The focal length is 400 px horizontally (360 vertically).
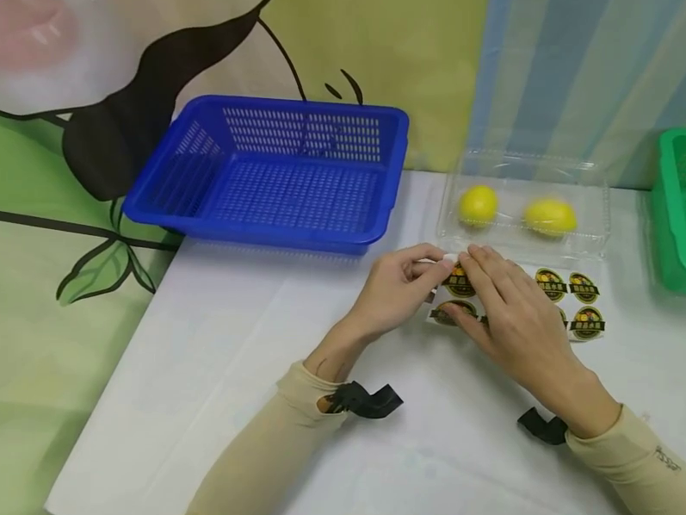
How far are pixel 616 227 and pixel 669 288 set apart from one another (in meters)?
0.120

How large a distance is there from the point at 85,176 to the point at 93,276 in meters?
0.137

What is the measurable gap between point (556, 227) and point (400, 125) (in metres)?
0.277

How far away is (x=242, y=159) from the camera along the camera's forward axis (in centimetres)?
73.2

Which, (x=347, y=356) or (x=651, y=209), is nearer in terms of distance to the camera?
(x=347, y=356)

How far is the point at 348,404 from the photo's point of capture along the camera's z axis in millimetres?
393

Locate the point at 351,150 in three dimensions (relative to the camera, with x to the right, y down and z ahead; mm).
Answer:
(16, -196, 677)

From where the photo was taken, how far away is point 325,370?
0.385 meters

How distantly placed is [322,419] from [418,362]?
0.157m

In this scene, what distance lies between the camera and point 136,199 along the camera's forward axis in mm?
578

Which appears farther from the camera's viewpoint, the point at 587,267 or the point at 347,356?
the point at 587,267

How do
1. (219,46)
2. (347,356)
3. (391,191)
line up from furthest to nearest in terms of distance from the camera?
(219,46) > (391,191) > (347,356)

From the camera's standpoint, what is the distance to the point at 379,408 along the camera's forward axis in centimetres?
39.4

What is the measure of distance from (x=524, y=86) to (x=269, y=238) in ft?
1.369

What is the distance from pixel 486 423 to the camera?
0.441m

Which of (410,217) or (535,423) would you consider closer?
(535,423)

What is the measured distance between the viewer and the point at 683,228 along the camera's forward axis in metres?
0.426

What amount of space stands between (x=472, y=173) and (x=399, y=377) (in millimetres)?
364

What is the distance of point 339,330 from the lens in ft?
1.292

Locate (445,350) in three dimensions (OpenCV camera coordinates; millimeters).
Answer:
(128, 130, 491)

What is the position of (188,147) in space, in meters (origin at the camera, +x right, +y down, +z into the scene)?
(-0.228, -0.182, 0.652)

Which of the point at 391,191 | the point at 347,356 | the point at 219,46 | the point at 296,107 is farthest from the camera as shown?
the point at 296,107

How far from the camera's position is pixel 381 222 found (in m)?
0.492
